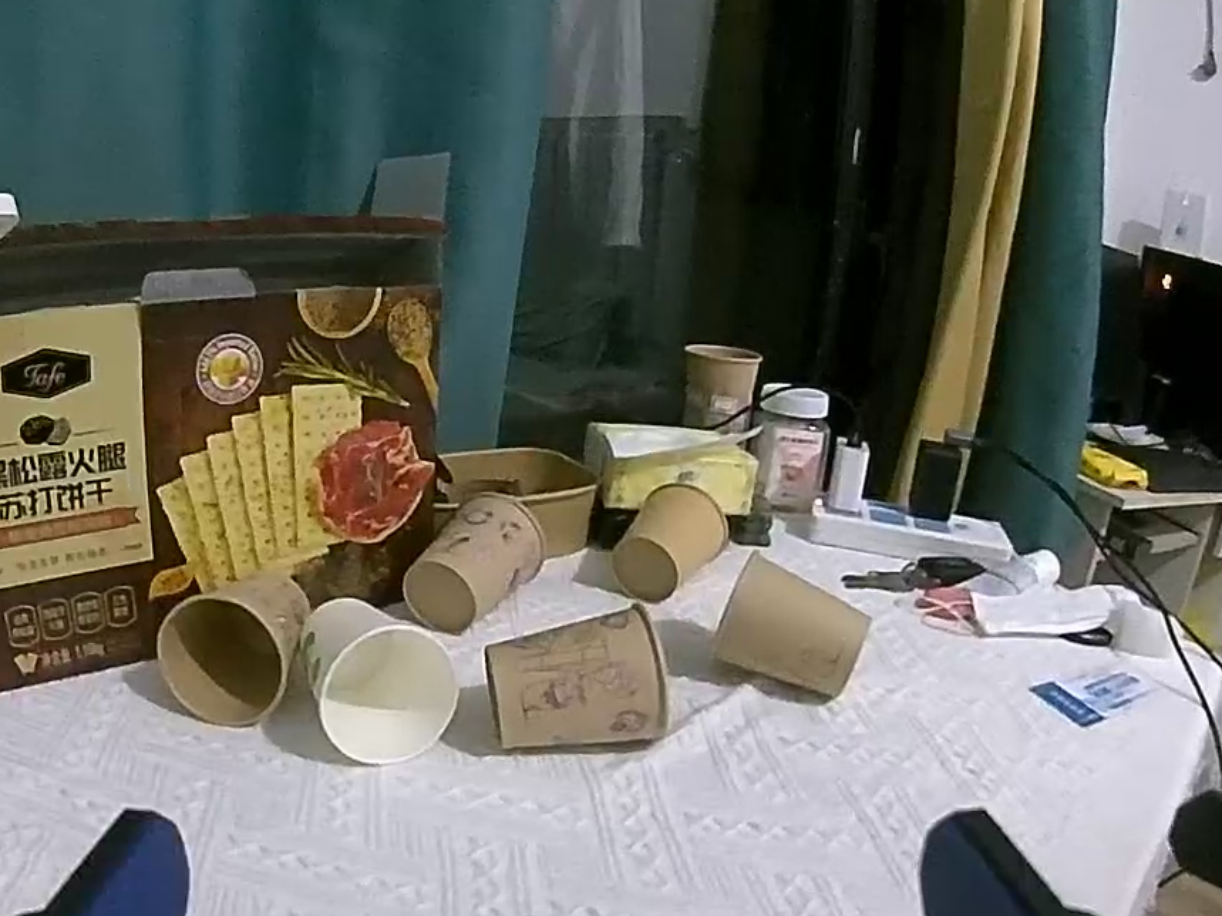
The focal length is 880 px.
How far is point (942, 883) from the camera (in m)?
0.10
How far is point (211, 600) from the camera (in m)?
0.43
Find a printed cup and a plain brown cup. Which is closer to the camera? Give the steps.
Printed cup: pixel (579, 679), depth ~ 42.5 cm
Plain brown cup: pixel (793, 626), depth ~ 49.4 cm
Depths: 42.5 < 49.4
Closer: printed cup
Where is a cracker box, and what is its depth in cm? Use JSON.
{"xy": [178, 448], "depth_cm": 46.2}
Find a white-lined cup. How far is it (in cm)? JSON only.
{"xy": [380, 683], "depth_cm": 42.6}
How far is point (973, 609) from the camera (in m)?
0.62
